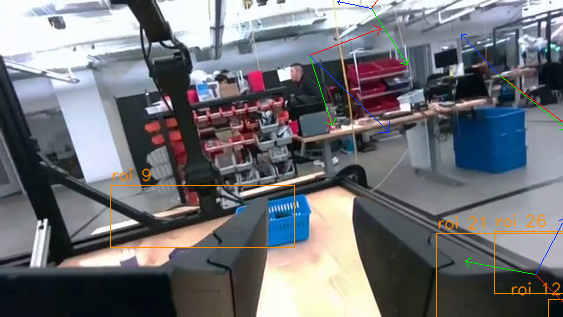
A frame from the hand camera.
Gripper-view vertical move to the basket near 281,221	down
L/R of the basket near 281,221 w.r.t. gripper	left
